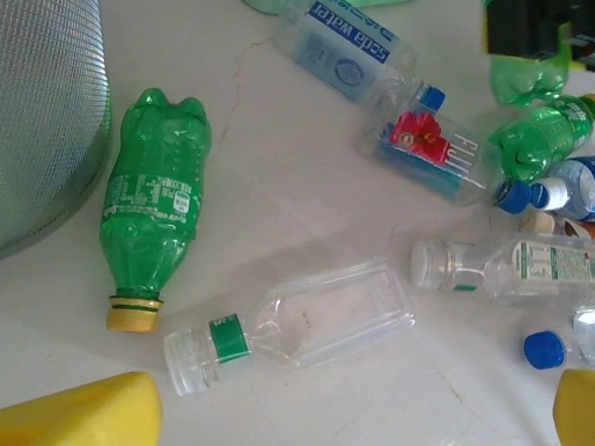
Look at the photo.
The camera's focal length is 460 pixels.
camera to the loose bottles distance pls
No need to be exact.
Answer:
366 millimeters.
Is the green bottle more than 26 millimeters in width? (yes/no)
Answer:
Yes.
Give me a length estimate for the green bottle. No need to be exact.
Answer:
155 millimeters.
How far does the camera sit from the green bottle? No need to be exact.
Answer:
282 millimeters.
